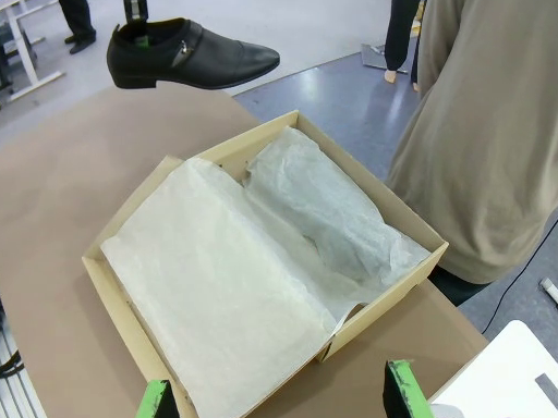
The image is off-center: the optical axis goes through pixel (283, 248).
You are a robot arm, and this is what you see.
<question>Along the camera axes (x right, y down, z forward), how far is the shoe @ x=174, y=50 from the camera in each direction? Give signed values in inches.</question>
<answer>(-6.1, -11.3, 19.9)</answer>
